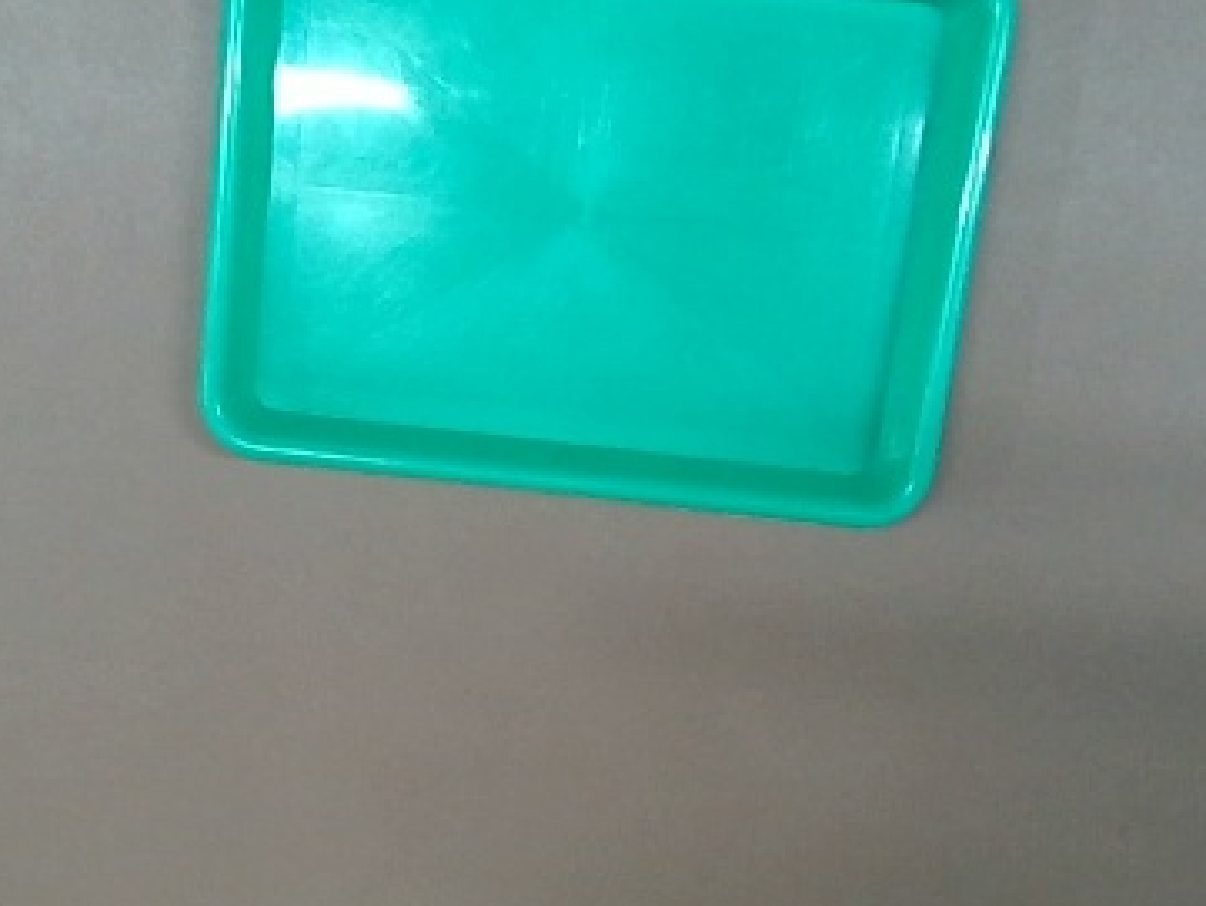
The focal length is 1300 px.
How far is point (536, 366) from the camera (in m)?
0.61
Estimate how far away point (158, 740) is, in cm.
65.6
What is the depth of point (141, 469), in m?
0.63
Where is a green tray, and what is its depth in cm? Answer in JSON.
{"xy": [613, 202], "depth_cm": 59.1}
